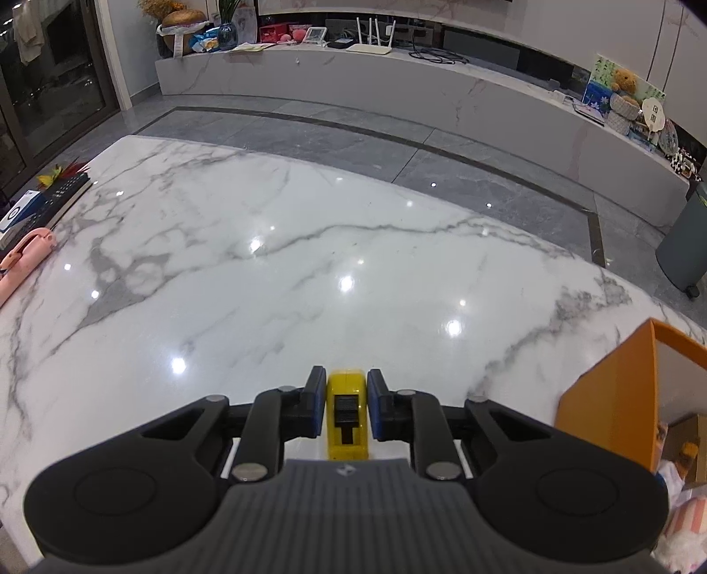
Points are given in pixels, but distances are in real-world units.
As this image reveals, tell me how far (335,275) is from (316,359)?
3.30 inches

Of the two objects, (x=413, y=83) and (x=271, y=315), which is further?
(x=413, y=83)

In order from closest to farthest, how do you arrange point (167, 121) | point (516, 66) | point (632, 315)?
1. point (632, 315)
2. point (516, 66)
3. point (167, 121)

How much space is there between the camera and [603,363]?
175mm

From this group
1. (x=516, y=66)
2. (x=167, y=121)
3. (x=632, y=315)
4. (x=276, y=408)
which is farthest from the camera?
(x=167, y=121)

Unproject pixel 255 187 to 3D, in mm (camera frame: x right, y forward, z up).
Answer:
(-115, 384, 137)

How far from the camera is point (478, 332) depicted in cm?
26.6

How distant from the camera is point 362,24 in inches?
48.85

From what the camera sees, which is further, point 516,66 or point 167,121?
point 167,121

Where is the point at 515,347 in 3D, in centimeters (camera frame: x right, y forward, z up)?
(14.2, 25.6, -4.3)

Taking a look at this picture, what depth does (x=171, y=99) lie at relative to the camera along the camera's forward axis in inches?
70.91

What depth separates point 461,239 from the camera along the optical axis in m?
0.332

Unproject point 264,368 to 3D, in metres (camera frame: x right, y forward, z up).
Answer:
(-0.065, 0.246, -0.055)

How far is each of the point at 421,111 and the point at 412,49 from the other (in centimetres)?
39.1

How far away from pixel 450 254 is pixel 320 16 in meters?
1.842

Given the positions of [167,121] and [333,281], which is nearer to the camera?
[333,281]

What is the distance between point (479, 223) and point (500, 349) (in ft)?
0.517

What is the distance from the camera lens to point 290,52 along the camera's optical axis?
1.323m

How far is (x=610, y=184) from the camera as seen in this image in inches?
42.06

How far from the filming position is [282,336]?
26.4cm

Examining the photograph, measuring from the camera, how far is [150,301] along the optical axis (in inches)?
11.13

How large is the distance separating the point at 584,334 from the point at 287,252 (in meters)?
0.305

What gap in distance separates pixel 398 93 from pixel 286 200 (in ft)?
4.201
